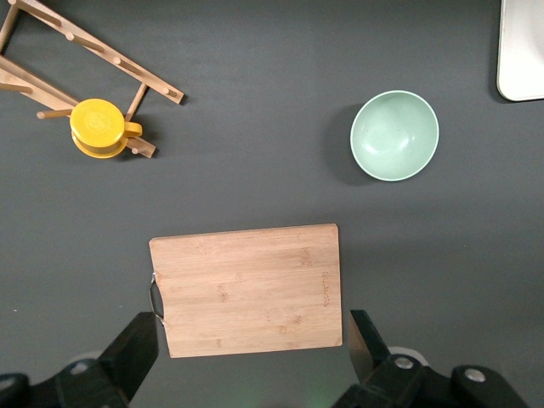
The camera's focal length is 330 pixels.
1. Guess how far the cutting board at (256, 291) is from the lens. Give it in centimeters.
59.4 centimeters
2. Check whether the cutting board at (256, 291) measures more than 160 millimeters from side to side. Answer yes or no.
yes
